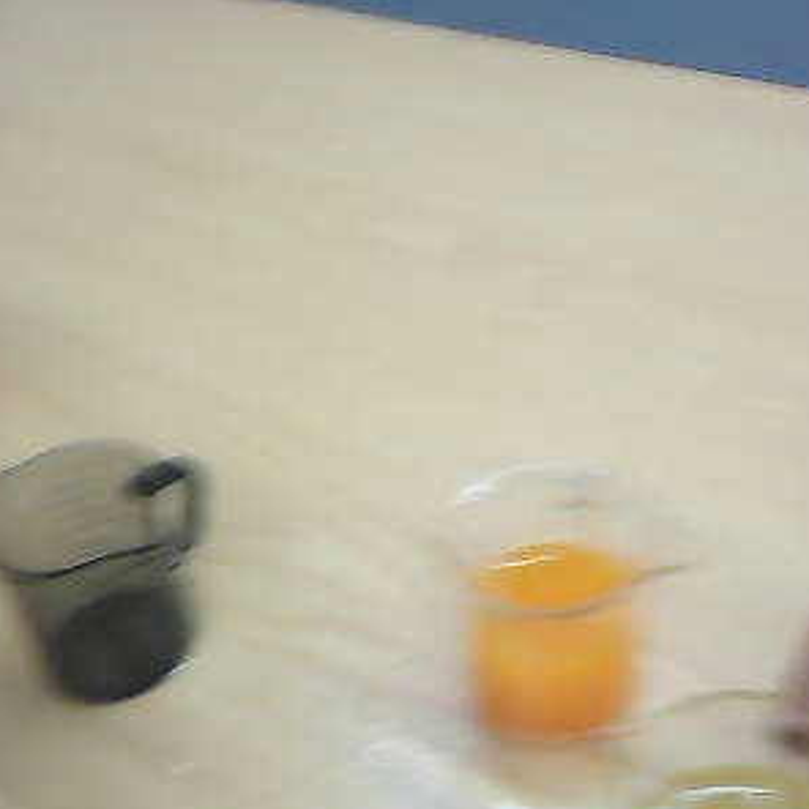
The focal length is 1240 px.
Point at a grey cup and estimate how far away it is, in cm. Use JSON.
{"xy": [91, 569], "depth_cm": 35.4}
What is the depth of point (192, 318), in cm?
54.3
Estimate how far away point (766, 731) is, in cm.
35.0
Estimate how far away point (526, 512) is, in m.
0.43
